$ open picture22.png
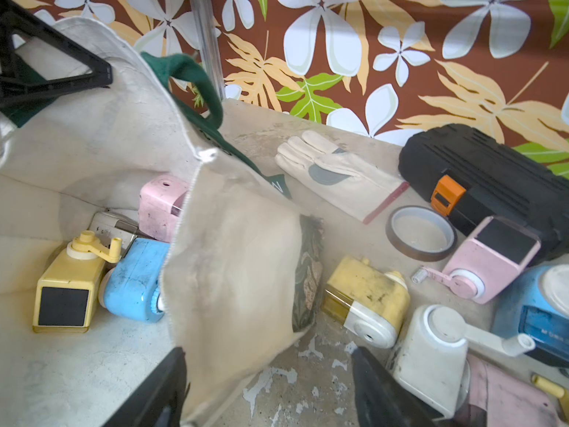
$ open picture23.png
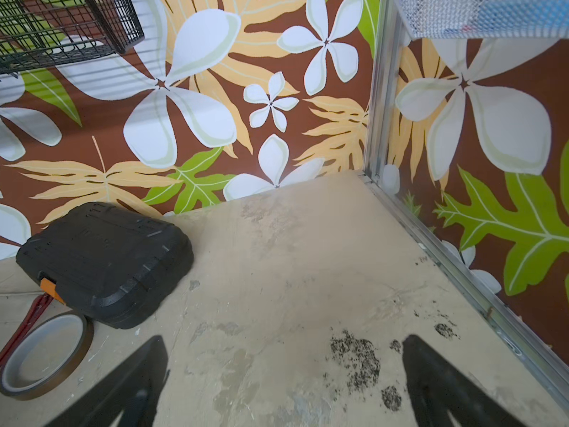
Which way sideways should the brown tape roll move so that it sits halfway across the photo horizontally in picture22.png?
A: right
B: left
B
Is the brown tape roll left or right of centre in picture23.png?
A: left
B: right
A
